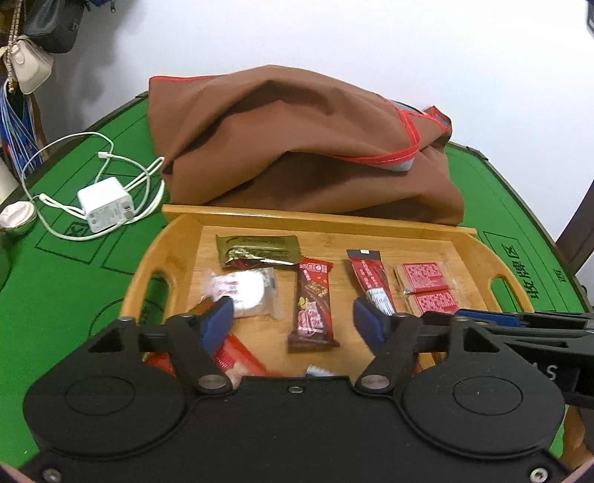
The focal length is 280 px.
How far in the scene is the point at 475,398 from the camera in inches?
1.79

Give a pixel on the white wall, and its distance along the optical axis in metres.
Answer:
(334, 37), 0.537 metres

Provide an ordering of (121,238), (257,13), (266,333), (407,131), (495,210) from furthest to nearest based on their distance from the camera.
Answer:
(257,13)
(495,210)
(407,131)
(121,238)
(266,333)

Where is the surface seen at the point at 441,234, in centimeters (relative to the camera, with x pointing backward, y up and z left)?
(-30.3, 0.0, -17.7)

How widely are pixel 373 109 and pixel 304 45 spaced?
41.2 cm

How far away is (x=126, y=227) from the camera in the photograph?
25.9 cm

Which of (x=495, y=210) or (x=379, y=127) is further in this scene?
(x=495, y=210)

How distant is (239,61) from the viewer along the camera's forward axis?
1.916ft

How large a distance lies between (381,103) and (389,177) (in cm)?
14.1

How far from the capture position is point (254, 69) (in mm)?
374

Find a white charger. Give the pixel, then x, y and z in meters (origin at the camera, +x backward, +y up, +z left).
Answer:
[106, 210], at (-0.238, 0.025, 0.196)

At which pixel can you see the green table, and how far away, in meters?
(67, 290), 0.188 meters

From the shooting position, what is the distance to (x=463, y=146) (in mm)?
683

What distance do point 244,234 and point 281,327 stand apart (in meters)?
0.101

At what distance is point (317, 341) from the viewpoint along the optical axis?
0.594 feet

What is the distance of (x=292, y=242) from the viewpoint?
0.832 ft

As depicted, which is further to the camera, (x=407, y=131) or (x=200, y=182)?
(x=407, y=131)

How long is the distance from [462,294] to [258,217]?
0.226m

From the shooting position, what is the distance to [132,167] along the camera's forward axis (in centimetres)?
34.3

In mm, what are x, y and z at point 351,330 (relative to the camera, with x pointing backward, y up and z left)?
(-206, -75, -44)

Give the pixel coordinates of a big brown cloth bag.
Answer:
(297, 145)
